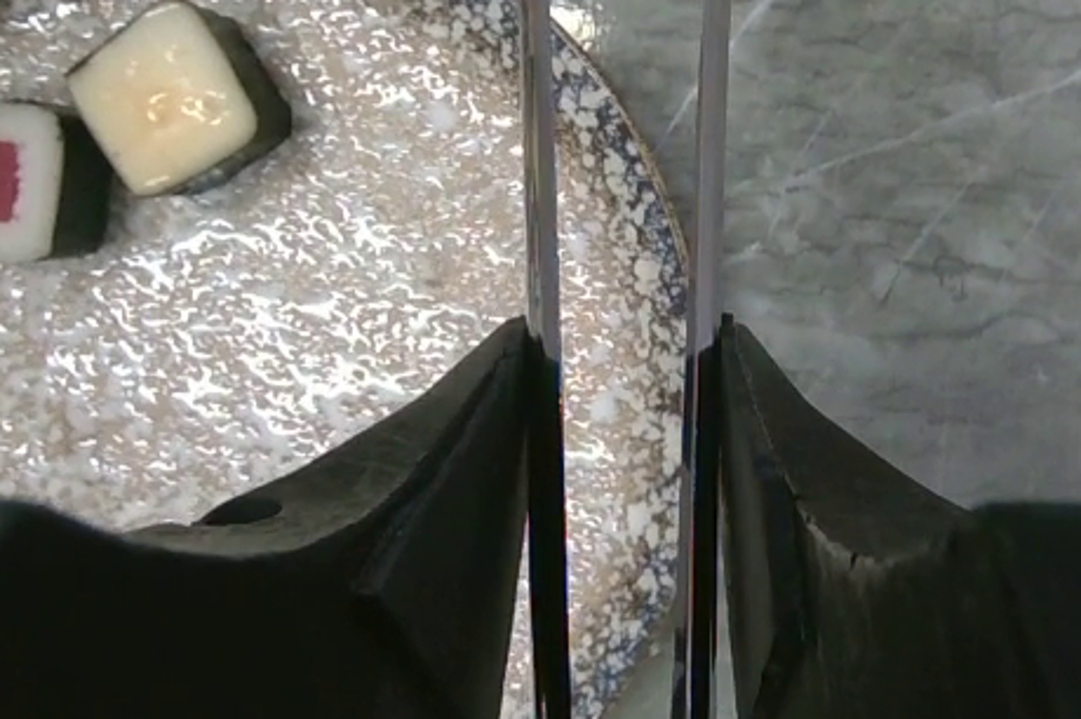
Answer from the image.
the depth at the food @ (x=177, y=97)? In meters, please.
0.23
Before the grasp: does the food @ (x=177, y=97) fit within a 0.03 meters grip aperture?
nope
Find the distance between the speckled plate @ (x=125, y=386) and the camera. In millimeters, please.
261
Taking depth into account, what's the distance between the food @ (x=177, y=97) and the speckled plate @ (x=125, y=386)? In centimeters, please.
9
